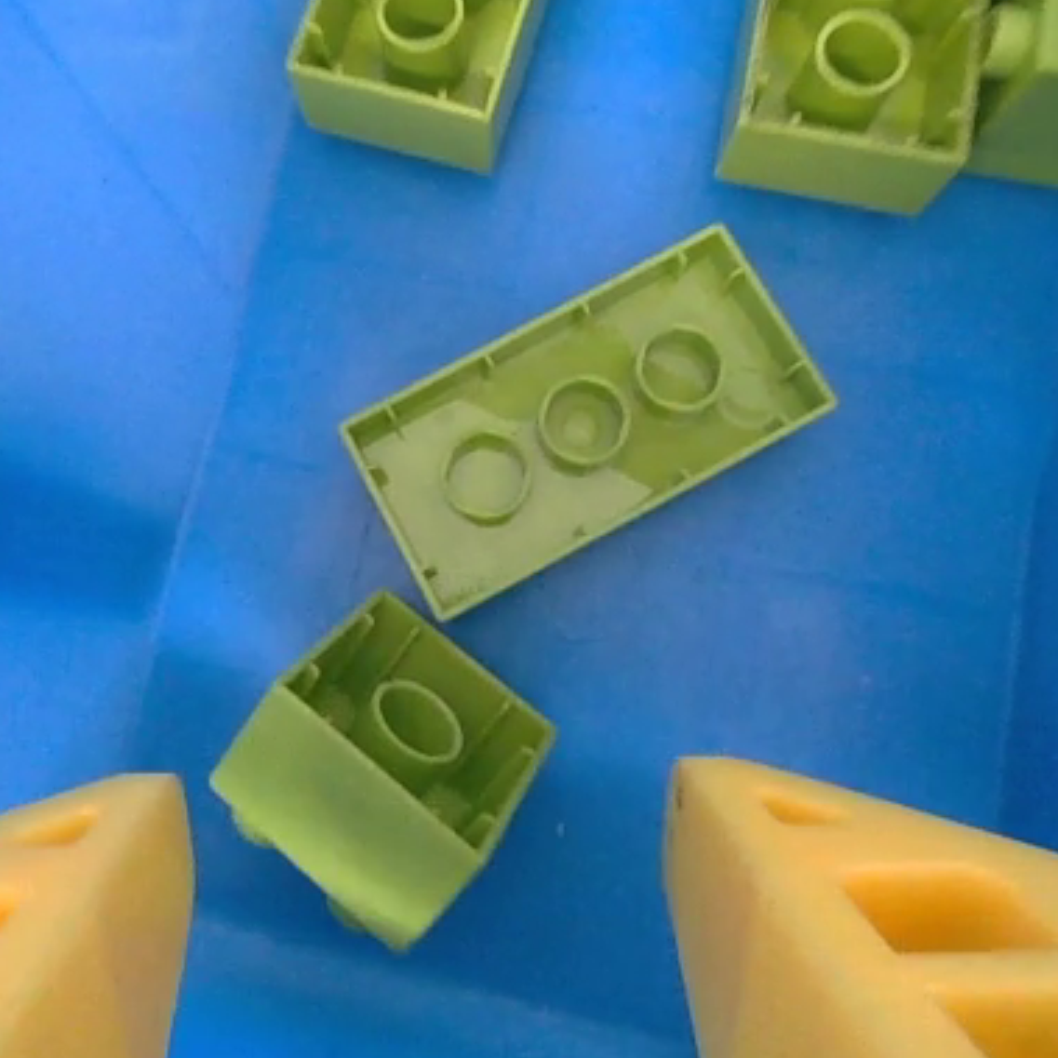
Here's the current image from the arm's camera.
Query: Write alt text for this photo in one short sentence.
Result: Green toy building blocks lie on a blue surface in front of a yellow gripper.
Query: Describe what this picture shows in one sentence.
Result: Two yellow gripper fingers reach in from the bottom corners over a blue surface where several green toy bricks lie, some showing their hollow undersides with round tubes.
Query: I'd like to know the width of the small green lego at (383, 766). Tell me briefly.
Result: Measured across, the small green lego at (383, 766) comes to 32 millimetres.
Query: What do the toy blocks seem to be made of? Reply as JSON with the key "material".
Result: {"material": "plastic"}
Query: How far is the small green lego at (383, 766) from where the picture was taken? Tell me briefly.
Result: The distance between the lens and the small green lego at (383, 766) is 133 millimetres.
